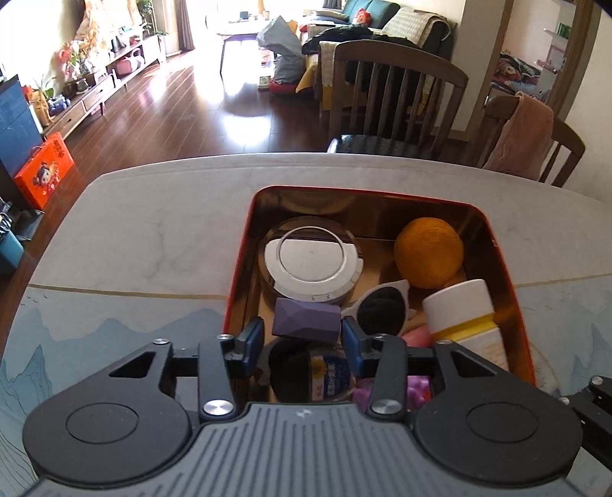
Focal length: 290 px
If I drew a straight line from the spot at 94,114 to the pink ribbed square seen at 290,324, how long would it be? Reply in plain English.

I can't tell, because I don't see any pink ribbed square.

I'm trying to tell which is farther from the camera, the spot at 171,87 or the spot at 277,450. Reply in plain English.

The spot at 171,87.

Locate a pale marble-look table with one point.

161,237

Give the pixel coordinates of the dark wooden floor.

199,115

